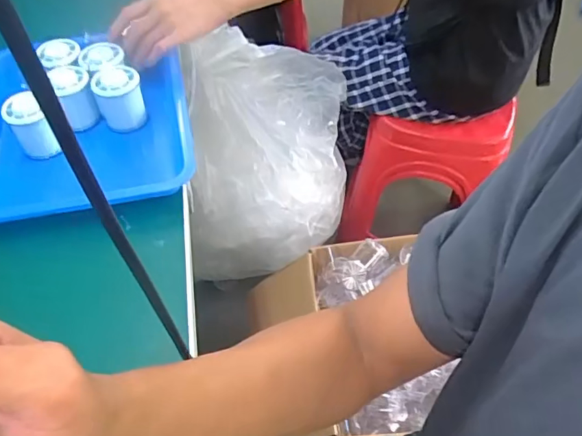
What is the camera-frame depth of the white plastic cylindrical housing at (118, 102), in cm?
57.5
